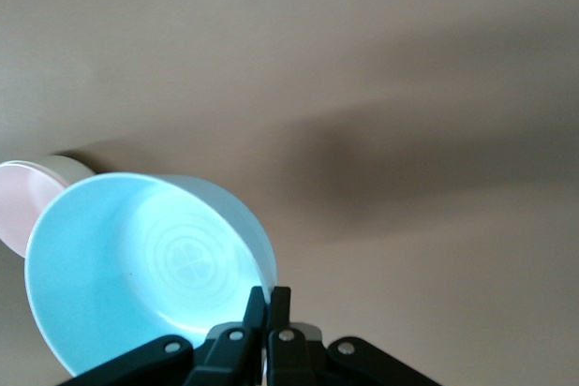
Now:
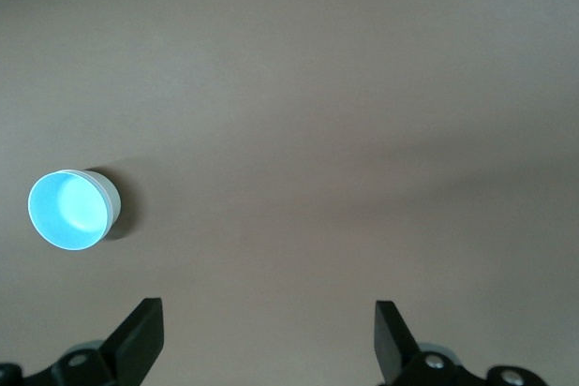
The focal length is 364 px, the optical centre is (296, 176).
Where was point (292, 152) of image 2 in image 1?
[373, 144]
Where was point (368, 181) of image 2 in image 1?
[506, 201]
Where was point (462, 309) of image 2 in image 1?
out of view
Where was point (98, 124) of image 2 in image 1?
[56, 83]
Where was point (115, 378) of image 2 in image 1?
on the gripper
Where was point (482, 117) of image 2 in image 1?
out of view
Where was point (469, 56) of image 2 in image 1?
out of view
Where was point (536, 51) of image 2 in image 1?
out of view
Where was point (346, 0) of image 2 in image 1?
out of view
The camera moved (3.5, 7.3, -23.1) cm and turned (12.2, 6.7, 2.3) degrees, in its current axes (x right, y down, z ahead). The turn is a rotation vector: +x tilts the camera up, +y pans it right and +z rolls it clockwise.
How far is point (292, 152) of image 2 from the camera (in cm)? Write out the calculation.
Match in image 1: (373, 144)
Lens distortion: small
Corrected for the turn = (373, 144) rotated by (-12.2, -6.7, -2.3) degrees = (330, 220)
Disparity in y = 220 − 152 = 68 px
Pixels from centre = 220 − 176 = 44 px
Depth = (focal length × move down − pixels from centre × move ahead) ÷ disparity = (364 × 7.3 − 44 × (-23.1)) ÷ 68 = (2657.2 − (-1016.4)) ÷ 68 = 3673.6 ÷ 68 = 54.0 cm
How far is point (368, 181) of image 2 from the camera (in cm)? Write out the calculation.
Match in image 1: (506, 201)
Lens distortion: small
Corrected for the turn = (506, 201) rotated by (-12.2, -6.7, -2.3) degrees = (461, 270)
Disparity in x = 461 − 368 = 93 px
Pixels from centre = 461 − 296 = 165 px
Depth = (focal length × move right − pixels from centre × move ahead) ÷ disparity = (364 × 3.5 − 165 × (-23.1)) ÷ 93 = (1274 − (-3811.5)) ÷ 93 = 5085.5 ÷ 93 = 54.7 cm
